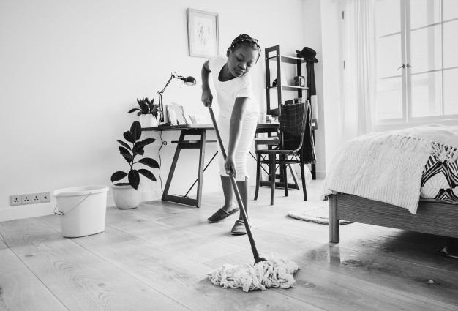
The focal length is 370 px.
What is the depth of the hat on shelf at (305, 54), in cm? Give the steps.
Endpoints: (295, 51), (318, 61)
Actual span ≈ 31.1 cm
Span in the image = √((318 - 295)² + (61 - 51)²) = 25 px
Depth = focal length · actual span / span in the image = 370 · 31.1 / 25 = 460.3 cm
